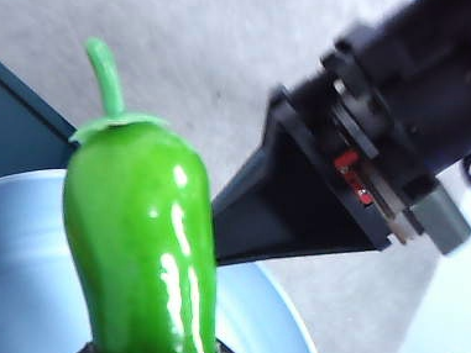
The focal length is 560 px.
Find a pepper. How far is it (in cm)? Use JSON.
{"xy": [137, 193], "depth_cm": 10.6}
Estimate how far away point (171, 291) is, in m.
0.107
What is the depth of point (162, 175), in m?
0.107
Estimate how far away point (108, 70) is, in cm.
18.1
